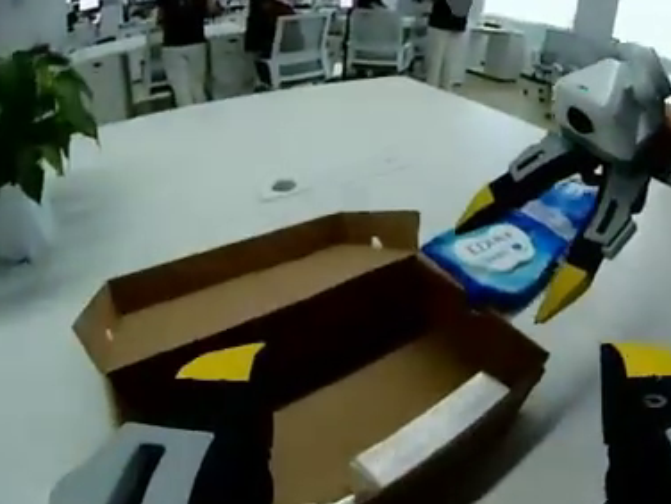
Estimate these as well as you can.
closer: the point at 350,158 or the open shoe box @ 322,347:
The open shoe box @ 322,347.
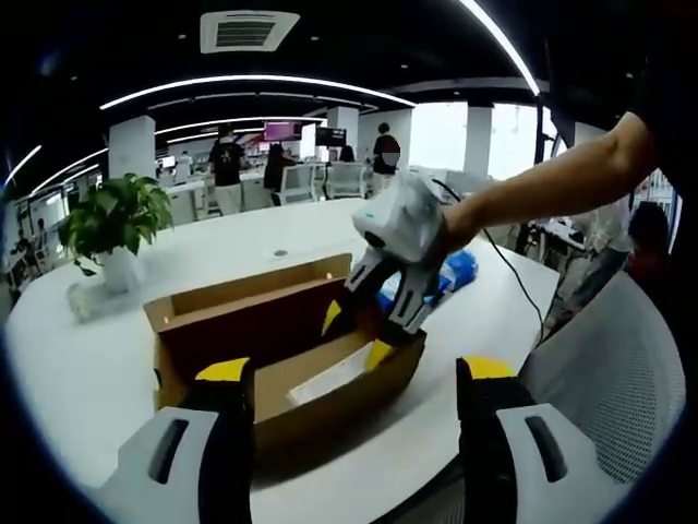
closer: the point at 530,360 or the point at 528,206:
The point at 528,206.
